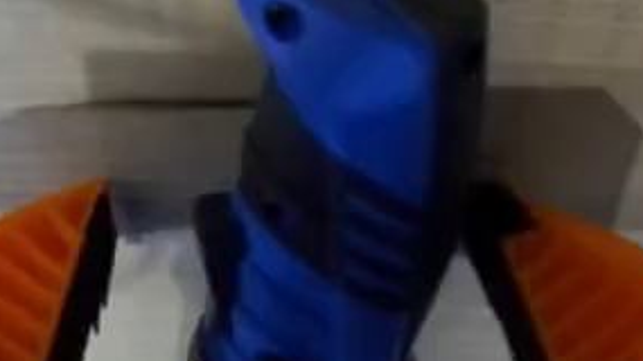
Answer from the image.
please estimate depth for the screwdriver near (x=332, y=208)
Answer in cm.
approximately 15.2 cm
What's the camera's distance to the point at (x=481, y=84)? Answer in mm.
approximately 166 mm
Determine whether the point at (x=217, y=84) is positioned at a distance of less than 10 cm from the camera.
no
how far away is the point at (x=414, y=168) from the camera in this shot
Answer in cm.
approximately 14.7 cm
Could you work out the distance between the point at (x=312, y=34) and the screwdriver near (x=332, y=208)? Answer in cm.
approximately 3.2 cm
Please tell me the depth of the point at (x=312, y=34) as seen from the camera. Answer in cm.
approximately 14.2 cm
